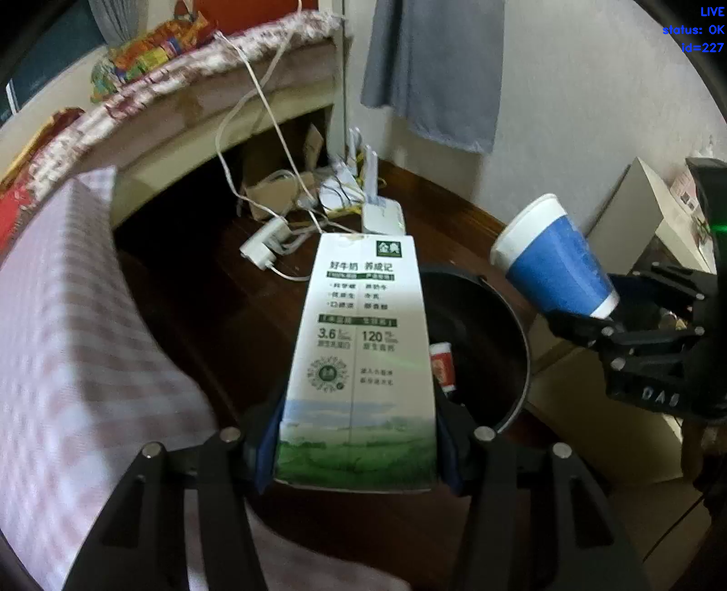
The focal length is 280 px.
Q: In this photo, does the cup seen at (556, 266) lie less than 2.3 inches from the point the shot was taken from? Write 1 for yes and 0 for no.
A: 0
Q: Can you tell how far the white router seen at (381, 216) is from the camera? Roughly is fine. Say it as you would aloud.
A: Twenty-seven inches.
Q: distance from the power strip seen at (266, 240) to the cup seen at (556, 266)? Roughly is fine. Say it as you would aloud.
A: Twenty-five inches.
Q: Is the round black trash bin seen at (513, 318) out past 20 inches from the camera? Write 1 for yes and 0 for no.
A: 0
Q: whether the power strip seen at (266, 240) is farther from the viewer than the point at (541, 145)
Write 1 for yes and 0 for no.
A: 1
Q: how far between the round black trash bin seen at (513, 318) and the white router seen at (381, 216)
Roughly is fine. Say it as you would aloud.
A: Nineteen inches.
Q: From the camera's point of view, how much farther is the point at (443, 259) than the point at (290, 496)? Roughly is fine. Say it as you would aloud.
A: Ten inches.
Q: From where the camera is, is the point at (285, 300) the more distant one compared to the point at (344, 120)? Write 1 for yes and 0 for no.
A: 0
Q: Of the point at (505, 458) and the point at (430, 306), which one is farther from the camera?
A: The point at (430, 306).
